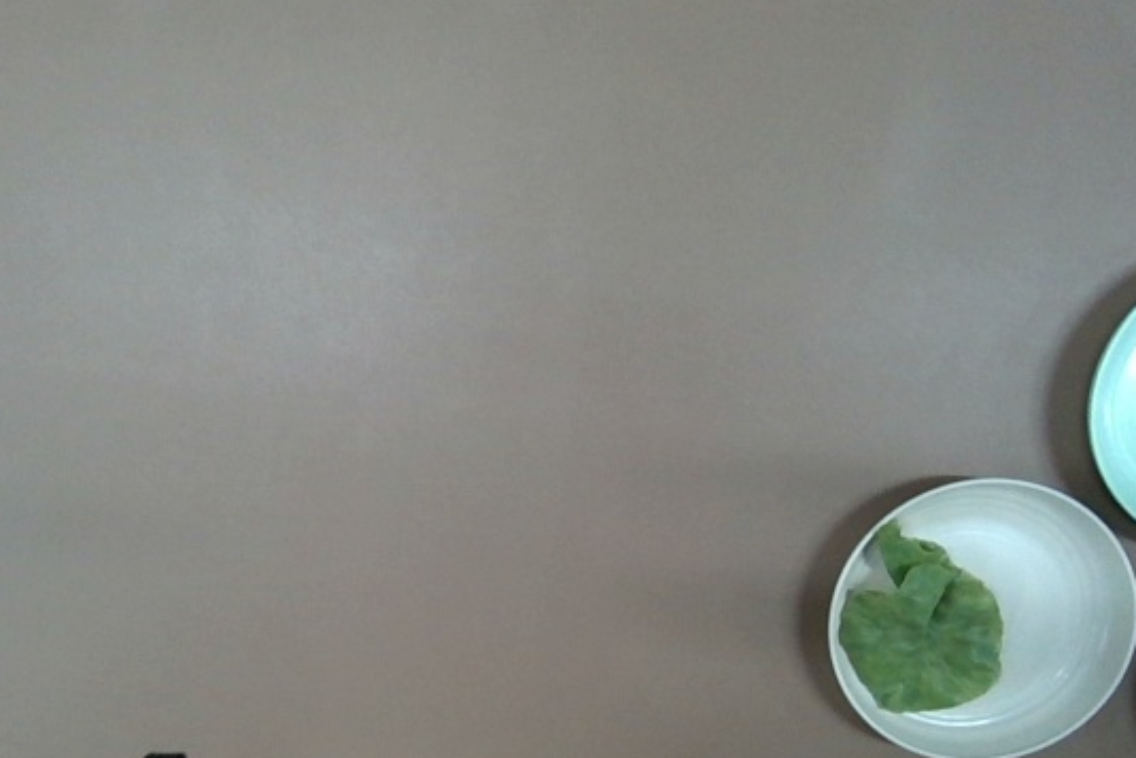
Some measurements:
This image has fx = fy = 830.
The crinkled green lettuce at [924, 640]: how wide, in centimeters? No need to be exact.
~11 cm
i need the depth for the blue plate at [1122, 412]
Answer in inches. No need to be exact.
~21 in
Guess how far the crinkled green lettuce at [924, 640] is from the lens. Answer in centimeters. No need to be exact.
~56 cm
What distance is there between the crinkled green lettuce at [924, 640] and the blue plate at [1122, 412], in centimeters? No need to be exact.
~19 cm
